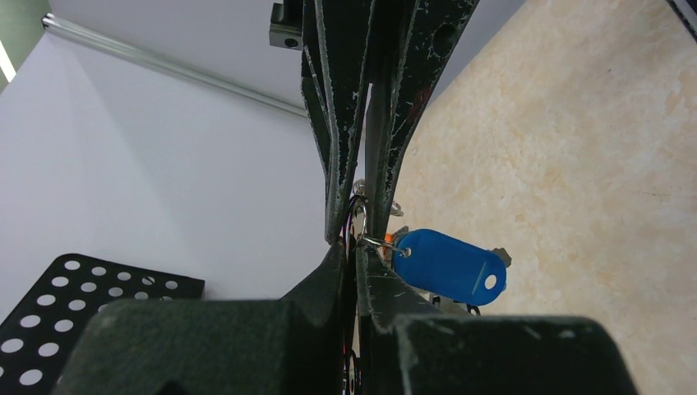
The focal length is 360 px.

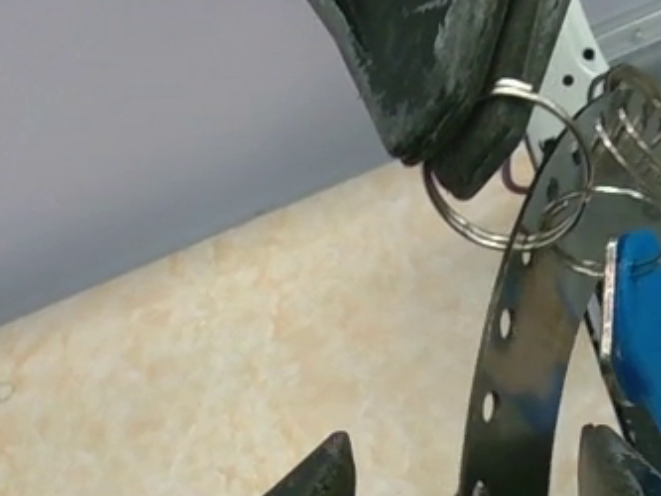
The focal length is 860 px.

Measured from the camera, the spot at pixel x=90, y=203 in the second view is 94.1 centimetres away.
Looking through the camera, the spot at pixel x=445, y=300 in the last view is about 69.2 centimetres away.
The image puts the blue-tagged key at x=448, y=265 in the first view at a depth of 12.4 centimetres.
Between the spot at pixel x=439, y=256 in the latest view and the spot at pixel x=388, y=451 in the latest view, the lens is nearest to the spot at pixel x=388, y=451 in the latest view.
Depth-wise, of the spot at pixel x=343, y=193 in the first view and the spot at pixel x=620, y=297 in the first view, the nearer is the spot at pixel x=343, y=193 in the first view.
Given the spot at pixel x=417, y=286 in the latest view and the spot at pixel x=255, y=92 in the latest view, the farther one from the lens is the spot at pixel x=255, y=92 in the latest view.
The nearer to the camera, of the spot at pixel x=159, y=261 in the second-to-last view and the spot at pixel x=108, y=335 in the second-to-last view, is the spot at pixel x=108, y=335 in the second-to-last view.
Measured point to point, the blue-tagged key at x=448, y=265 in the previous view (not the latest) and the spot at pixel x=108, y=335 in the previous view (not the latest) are 10.7 centimetres apart.
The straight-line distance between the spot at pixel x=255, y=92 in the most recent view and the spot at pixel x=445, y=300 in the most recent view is 30.1 centimetres.
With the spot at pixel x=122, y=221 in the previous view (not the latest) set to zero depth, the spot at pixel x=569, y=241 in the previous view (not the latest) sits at -26.3 centimetres.
